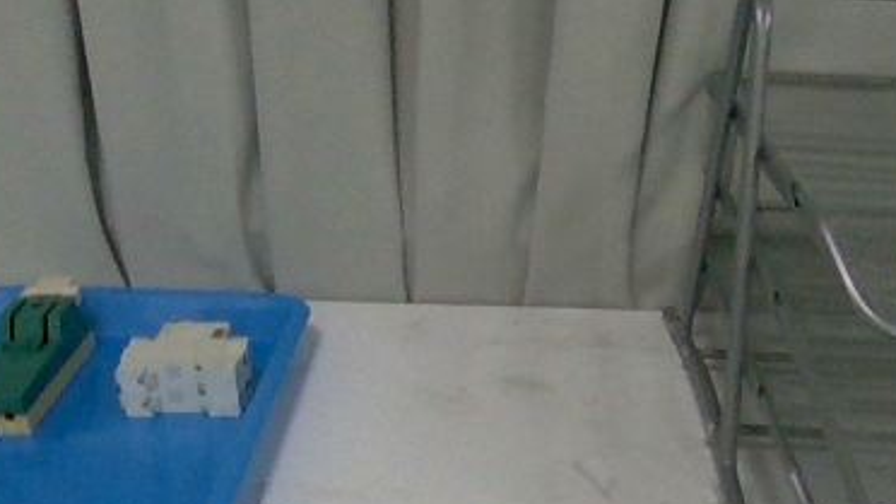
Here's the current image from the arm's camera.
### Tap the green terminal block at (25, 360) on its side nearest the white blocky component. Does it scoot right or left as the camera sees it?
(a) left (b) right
a

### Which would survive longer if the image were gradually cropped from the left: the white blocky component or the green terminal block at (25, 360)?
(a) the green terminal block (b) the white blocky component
b

